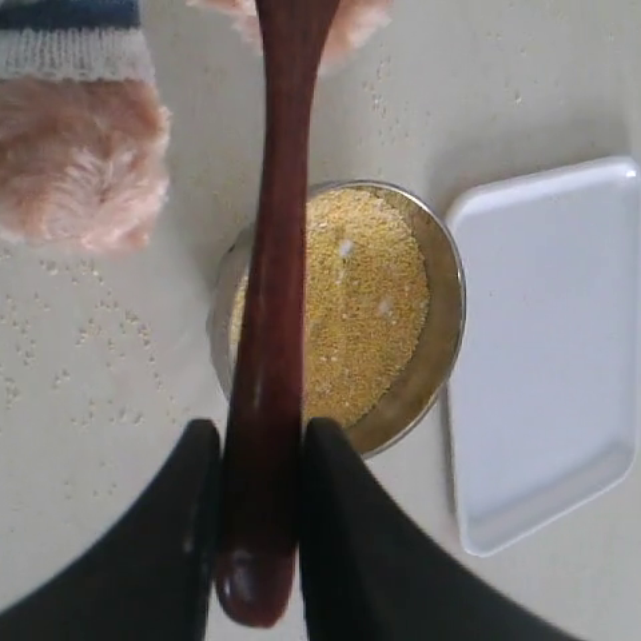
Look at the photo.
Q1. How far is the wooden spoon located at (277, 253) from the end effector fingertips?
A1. 39 mm.

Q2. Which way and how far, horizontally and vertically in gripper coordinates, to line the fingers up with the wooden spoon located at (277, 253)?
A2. 3 mm right; 39 mm up.

